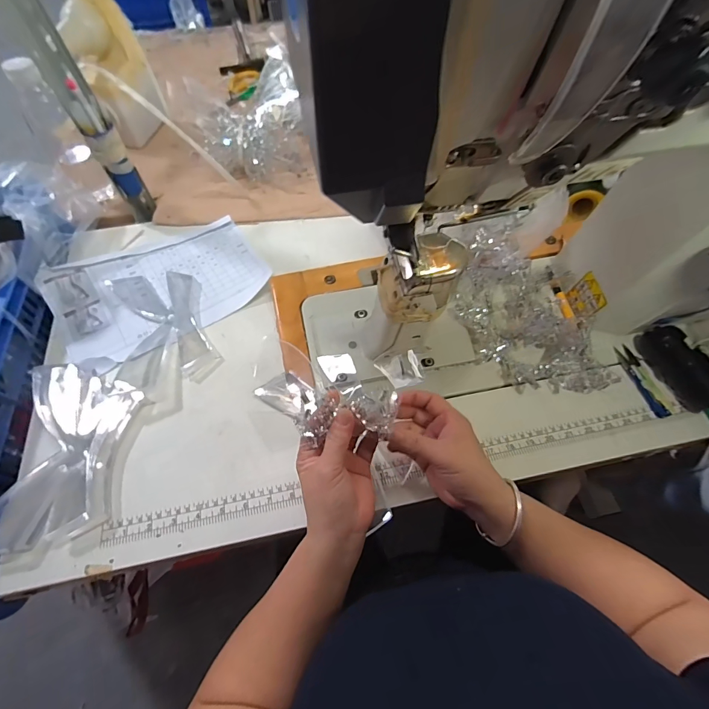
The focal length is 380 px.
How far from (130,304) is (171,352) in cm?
11.8

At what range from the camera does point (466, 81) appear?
16.4 cm

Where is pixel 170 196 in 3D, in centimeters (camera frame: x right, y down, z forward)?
(-32.1, -27.4, 67.0)

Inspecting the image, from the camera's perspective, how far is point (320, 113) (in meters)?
0.170

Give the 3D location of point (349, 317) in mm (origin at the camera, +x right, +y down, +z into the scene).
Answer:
(-7, -48, 506)

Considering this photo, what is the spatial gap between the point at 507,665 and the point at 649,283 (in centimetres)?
42.6

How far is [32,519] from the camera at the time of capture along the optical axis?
0.384 metres

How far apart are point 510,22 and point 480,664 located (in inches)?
12.95

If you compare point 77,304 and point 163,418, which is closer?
point 163,418

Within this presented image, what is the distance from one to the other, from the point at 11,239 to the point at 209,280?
24.0 cm

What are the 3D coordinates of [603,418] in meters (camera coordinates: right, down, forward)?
(0.303, 0.079, 0.458)

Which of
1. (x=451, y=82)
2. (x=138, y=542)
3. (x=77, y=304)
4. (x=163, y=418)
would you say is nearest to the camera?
(x=451, y=82)

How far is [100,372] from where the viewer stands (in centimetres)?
48.2

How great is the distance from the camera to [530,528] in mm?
328

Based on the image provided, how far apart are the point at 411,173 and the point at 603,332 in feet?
1.446

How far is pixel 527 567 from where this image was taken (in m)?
0.330

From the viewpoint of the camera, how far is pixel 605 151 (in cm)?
21.5

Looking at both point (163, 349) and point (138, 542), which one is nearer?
point (138, 542)

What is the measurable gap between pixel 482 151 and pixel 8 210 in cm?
61.5

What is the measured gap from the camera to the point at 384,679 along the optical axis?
0.742 feet

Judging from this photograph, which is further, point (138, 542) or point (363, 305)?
point (363, 305)

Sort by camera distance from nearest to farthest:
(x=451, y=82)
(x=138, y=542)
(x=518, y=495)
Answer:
1. (x=451, y=82)
2. (x=518, y=495)
3. (x=138, y=542)

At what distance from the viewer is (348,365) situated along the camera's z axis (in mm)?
463
